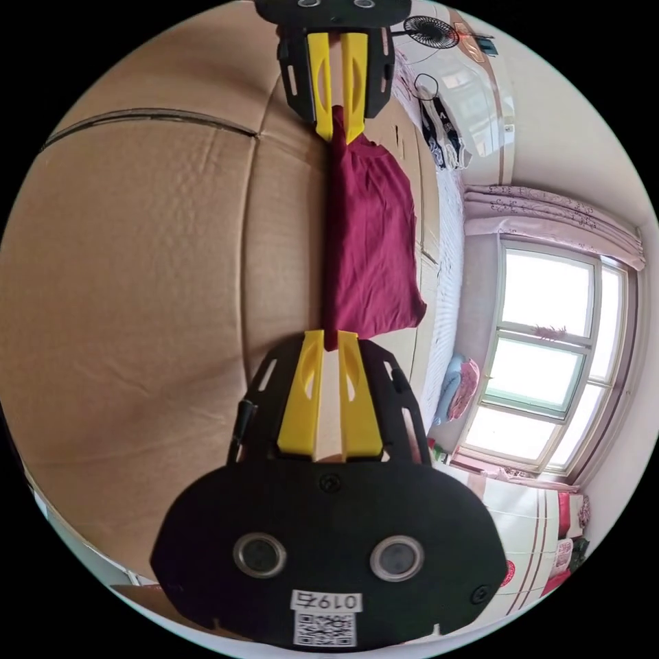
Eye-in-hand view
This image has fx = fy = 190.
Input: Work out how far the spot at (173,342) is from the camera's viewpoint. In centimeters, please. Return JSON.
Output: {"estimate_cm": 10.8}
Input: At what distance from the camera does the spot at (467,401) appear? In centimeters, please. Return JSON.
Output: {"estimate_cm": 172.0}
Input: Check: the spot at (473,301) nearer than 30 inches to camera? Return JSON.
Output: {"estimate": false}
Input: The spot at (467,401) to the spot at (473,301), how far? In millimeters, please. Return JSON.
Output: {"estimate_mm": 1124}
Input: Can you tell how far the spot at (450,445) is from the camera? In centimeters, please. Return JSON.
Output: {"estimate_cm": 228.2}
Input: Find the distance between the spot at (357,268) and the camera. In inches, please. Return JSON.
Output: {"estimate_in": 8.7}
